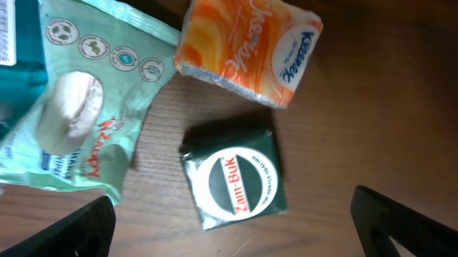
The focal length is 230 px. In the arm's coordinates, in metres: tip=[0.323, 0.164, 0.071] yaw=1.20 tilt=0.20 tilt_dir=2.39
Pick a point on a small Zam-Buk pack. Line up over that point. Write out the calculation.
Small Zam-Buk pack: at (232, 175)
Where the gripper would land: (220, 160)
Offset right in the image: about 0.008 m
Offset up in the image: about -0.011 m
Image right, in the arm's axes = (cos(yaw), sin(yaw)) = (cos(1.20), sin(1.20)) = (0.362, 0.932)
Image up, in the arm's axes = (-sin(yaw), cos(yaw)) = (-0.932, 0.362)
Move = offset right * image right + offset up * image up = 0.008 * (0.362, 0.932) + (-0.011) * (-0.932, 0.362) = (0.013, 0.003) m
Target = tip + move = (0.323, 0.164) + (0.013, 0.003) = (0.336, 0.167) m
Length of the move = sqrt(0.013^2 + 0.003^2) = 0.013 m
Lined up before the move (within 0.02 m)? 0.013 < 0.02, so yes
